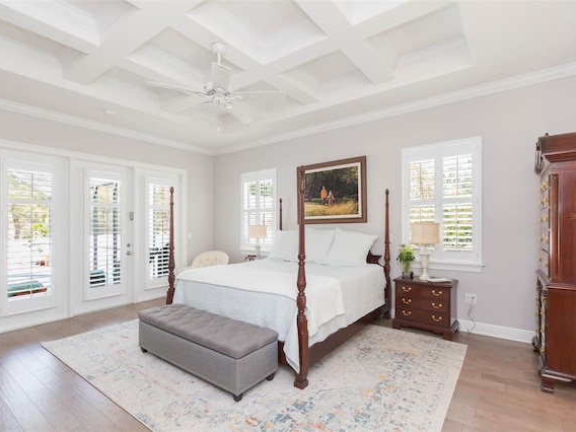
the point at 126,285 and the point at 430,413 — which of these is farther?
the point at 126,285

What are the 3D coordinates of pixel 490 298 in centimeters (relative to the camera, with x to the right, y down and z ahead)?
(235, 96, 377)

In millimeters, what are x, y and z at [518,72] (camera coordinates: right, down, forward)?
(2476, -1542, 3486)

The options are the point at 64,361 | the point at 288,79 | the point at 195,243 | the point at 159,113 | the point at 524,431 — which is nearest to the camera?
the point at 524,431

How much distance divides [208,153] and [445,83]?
456 cm

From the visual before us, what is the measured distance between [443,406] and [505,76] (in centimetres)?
341

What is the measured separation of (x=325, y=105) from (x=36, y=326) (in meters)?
4.88

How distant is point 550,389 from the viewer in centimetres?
253

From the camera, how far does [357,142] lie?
15.7 feet

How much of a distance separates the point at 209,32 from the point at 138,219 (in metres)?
3.58

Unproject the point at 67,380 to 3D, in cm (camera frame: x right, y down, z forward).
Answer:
(-192, 143, 274)

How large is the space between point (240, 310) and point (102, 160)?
3579 millimetres

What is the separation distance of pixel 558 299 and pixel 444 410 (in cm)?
124

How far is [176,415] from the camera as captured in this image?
7.39 feet

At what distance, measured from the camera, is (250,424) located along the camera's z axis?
215 cm

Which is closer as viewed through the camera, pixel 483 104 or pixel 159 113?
pixel 483 104

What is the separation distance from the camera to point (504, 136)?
12.1 feet

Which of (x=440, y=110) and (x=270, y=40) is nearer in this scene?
(x=270, y=40)

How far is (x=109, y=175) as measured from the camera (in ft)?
16.6

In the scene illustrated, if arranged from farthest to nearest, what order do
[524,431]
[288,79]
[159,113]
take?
[159,113]
[288,79]
[524,431]

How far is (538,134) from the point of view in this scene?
3522 millimetres

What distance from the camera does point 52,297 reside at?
4.40 m

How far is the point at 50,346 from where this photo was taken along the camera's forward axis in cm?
347
